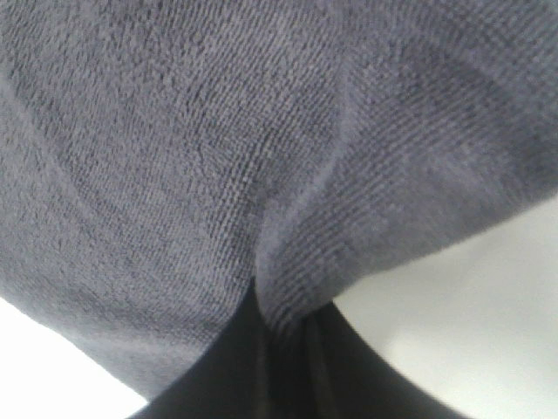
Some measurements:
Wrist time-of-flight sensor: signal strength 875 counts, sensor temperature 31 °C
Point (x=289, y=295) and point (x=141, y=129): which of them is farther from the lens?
point (x=141, y=129)
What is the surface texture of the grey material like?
It has a fine, ribbed texture made of many small loops or ridges.
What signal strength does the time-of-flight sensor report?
875 counts
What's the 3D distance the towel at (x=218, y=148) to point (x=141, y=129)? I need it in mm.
27
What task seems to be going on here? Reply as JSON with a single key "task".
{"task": "gripping or handling a grey cloth"}
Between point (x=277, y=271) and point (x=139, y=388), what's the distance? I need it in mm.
76
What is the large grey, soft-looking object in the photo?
It looks like a piece of cloth, probably a towel.
